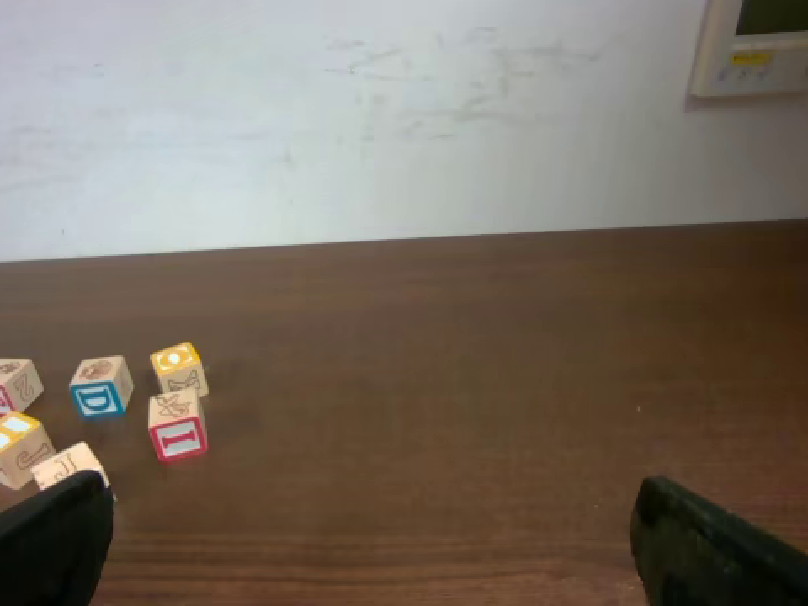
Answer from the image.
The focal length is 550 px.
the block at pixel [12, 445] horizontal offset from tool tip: 0.211 meters left
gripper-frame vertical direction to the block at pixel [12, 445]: down
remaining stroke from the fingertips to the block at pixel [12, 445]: 0.182 meters
